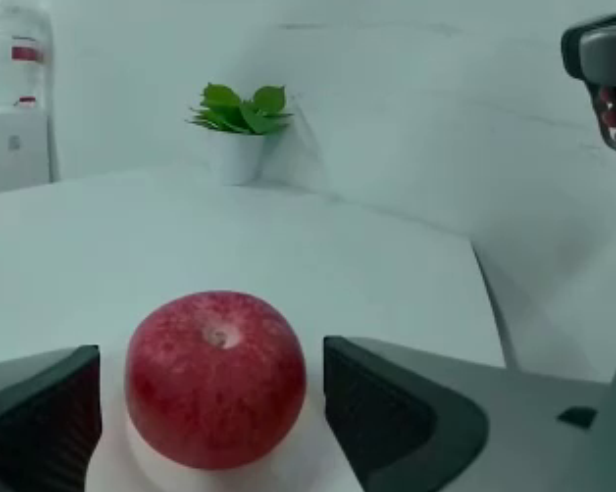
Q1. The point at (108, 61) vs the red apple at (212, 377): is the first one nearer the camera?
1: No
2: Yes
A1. 1

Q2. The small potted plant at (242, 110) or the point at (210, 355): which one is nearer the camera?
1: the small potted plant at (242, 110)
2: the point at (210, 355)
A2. 2

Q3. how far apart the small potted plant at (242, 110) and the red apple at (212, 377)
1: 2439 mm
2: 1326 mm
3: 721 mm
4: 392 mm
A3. 4

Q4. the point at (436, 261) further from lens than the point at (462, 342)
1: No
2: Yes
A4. 2

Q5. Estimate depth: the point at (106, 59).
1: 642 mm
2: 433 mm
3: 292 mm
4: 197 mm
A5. 1

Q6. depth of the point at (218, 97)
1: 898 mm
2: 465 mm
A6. 2

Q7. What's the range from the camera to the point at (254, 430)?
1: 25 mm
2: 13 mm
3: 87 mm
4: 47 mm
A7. 3

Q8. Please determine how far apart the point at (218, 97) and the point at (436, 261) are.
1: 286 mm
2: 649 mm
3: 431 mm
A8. 3

